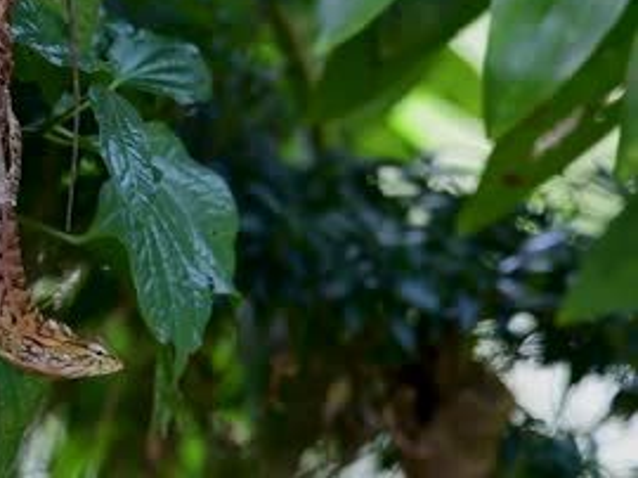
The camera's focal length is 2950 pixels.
**Question:** In this picture, how far from the camera is the lizard? Use m. Tell me briefly.
**Answer:** I'd say 0.686 metres.

**Question:** Could you estimate how far the broad heart-shaped leaf at (164, 223) is from the camera? Use m. Tell me briefly.
**Answer:** The broad heart-shaped leaf at (164, 223) sits about 0.766 metres away.

**Question:** Can you tell how far the spot at (128, 223) is from the camera? Use m. Tell me briefly.
**Answer:** 0.758 metres, roughly.

**Question:** From the camera, how far is the spot at (353, 65)? Use m. Tell me briefly.
**Answer:** Looks like 0.867 metres.

**Question:** What's the z-distance of the spot at (565, 48) from the camera? Use m. Tell me briefly.
**Answer:** 0.724 metres.

**Question:** I want to know how far the spot at (164, 166) is from the camera. Use m. Tell me briefly.
**Answer:** Close to 0.786 metres.

